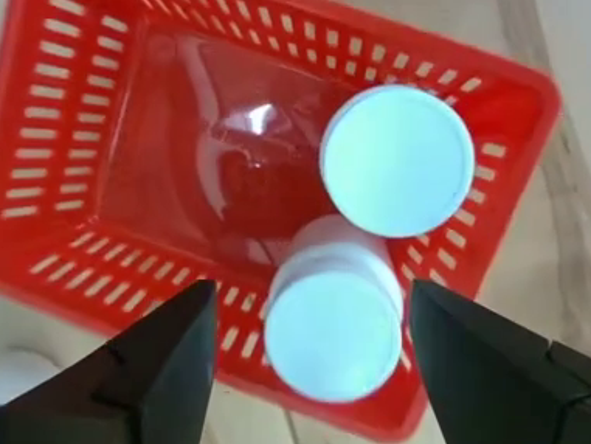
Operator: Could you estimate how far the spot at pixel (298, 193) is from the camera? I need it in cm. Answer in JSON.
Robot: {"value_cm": 19.7}
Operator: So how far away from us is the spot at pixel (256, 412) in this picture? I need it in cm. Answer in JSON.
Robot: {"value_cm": 21.8}
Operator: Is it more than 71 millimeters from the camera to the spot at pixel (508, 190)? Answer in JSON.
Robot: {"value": true}
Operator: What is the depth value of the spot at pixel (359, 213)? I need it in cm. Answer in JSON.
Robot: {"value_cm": 12.6}
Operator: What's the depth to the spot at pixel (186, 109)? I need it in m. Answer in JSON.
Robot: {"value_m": 0.196}
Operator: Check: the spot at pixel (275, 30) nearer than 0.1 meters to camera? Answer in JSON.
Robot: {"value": false}
